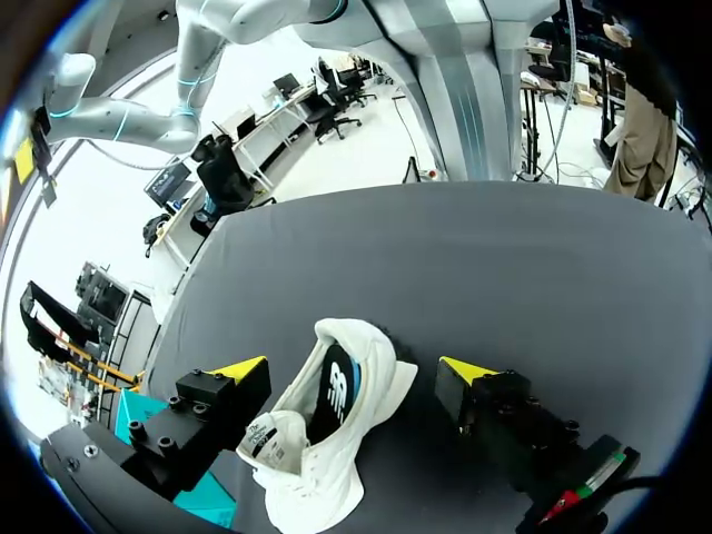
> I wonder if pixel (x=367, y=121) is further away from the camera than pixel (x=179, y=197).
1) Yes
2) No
1
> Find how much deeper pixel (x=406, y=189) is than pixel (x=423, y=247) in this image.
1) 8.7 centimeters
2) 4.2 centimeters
1
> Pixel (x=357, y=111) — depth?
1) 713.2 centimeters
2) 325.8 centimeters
2
